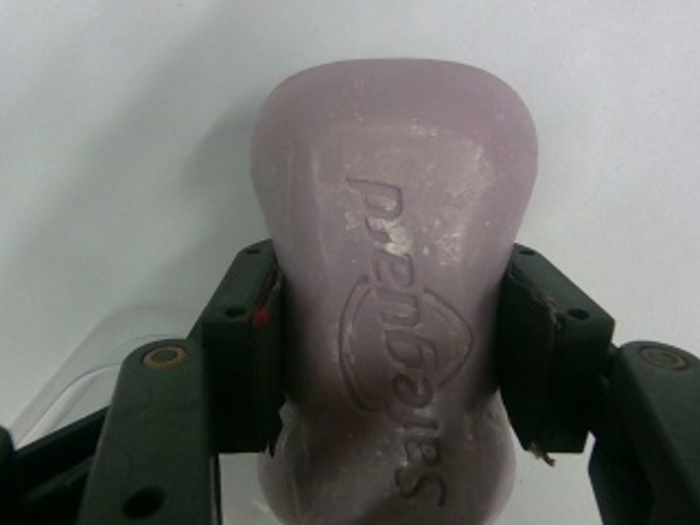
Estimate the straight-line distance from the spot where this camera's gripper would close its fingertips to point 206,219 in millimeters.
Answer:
50

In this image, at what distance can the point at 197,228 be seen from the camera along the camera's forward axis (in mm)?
124

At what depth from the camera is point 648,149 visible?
12.4cm

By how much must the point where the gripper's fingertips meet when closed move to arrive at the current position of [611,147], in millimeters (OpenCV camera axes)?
(60, -36, 11)

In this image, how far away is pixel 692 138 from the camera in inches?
4.87

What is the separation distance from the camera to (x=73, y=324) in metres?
0.127

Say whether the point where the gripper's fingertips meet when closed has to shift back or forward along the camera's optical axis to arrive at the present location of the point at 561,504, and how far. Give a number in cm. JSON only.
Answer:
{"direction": "forward", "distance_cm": 2.8}

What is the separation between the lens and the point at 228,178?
4.81 inches

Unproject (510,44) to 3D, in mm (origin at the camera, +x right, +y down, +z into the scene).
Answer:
(40, -54, 118)

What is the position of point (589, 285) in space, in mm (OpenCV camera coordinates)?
(65, 6, 129)

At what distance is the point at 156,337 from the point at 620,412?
0.110m

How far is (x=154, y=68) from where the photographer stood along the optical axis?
117 mm

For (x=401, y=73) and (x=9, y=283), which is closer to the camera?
(x=401, y=73)

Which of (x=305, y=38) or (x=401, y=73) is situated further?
(x=305, y=38)

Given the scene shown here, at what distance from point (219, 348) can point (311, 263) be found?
0.79 inches

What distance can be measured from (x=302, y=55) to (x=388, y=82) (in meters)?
0.049

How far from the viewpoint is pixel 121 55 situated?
0.116 metres

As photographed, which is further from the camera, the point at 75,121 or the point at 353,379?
the point at 75,121

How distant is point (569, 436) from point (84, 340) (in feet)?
0.395

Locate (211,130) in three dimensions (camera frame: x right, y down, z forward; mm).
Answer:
(-35, -34, 120)

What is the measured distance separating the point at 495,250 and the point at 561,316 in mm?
16

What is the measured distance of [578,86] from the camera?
0.121 metres

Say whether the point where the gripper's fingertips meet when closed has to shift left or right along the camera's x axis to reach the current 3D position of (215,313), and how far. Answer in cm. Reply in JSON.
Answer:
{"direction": "left", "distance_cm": 2.9}

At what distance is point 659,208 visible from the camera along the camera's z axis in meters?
0.127

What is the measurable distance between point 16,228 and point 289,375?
9.0cm
